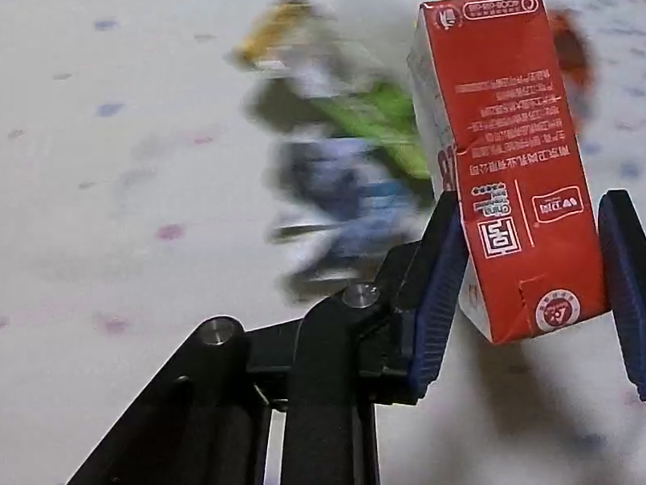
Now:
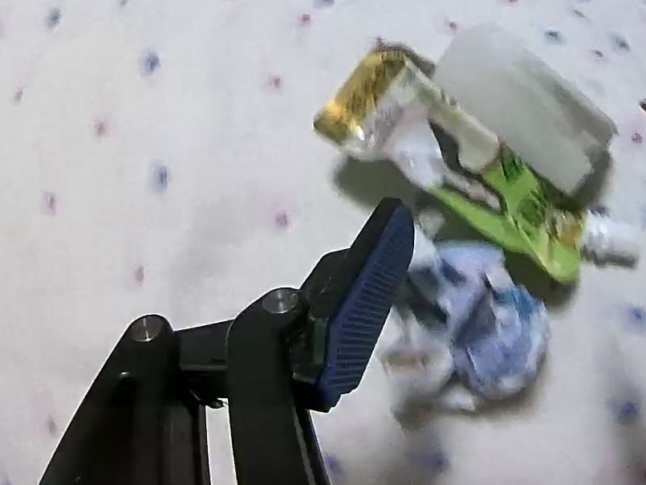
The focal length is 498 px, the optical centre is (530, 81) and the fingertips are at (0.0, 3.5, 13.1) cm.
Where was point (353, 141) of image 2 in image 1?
[259, 69]
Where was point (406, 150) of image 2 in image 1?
[303, 76]
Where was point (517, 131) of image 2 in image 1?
[392, 62]
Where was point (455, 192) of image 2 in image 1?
[340, 107]
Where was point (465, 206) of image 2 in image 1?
[347, 117]
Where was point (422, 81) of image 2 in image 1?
[319, 27]
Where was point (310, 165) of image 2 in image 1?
[229, 96]
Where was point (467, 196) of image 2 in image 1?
[350, 110]
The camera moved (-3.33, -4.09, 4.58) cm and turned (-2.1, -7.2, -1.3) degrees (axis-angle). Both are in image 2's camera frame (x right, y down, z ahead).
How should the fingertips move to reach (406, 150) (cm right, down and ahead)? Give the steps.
In image 1: (303, 76)
Lens distortion: large, but it mostly cancels out here
With the camera's turn undone = (303, 76) rotated by (2.1, 7.2, 1.3) degrees = (375, 54)
Parallax in y = 54 - 150 = -96 px
Pixels from centre = 54 - 81 = -27 px
Depth = (focal length * move down - pixels from centre * move ahead) / parallax = (498 * (-4.09) - (-27) * 4.58) / (-96) = (-2036.82 - (-123.66)) / (-96) = -1913.16 / (-96) = 19.9 cm
Right of the camera ~ -5.1 cm
Down from the camera ~ 2.9 cm
Offset = (right, down, depth) - fingertips = (-5.1, 2.9, 19.9) - (0.0, 3.5, 13.1) = (-5.1, -0.6, 6.8) cm
Would the fingertips close on that exact spot? no
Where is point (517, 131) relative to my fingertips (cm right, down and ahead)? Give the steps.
In image 1: (392, 62)
Lens distortion: small
With the camera's turn undone = (392, 62) rotated by (2.1, 7.2, 1.3) degrees = (458, 42)
Parallax in y = 42 - 131 = -89 px
Pixels from centre = 42 - 81 = -39 px
Depth = (focal length * move down - pixels from centre * move ahead) / parallax = (498 * (-4.09) - (-39) * 4.58) / (-89) = (-2036.82 - (-178.62)) / (-89) = -1858.2 / (-89) = 20.9 cm
Right of the camera = (x - centre x) * depth / focal length = (517 - 530) * 20.9 / 498 = -0.5 cm
Down from the camera = (y - centre y) * depth / focal length = (131 - 81) * 20.9 / 498 = 2.1 cm
Offset = (right, down, depth) - fingertips = (-0.5, 2.1, 20.9) - (0.0, 3.5, 13.1) = (-0.5, -1.4, 7.8) cm
Would the fingertips close on that exact spot? no
